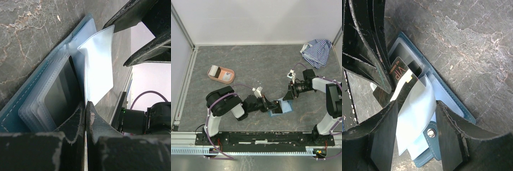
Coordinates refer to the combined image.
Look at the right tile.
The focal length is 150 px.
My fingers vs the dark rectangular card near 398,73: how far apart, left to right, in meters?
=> left by 0.022
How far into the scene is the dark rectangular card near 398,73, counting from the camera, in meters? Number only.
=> 0.190
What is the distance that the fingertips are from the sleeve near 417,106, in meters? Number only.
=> 0.024
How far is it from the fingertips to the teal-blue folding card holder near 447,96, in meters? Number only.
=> 0.041
